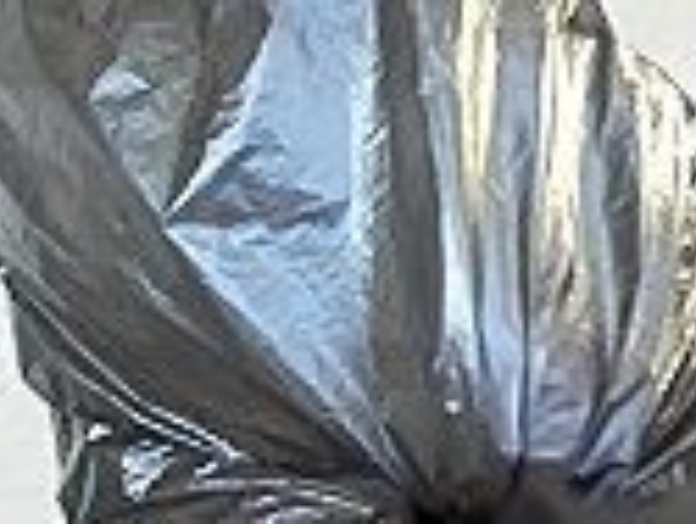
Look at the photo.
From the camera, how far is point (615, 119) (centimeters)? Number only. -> 13.7
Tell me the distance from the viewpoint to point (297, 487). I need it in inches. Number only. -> 5.1
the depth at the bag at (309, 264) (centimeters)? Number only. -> 13.1
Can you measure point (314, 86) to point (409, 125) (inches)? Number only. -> 1.1
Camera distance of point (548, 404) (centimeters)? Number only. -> 11.8
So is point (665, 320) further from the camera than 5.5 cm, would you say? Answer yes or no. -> yes
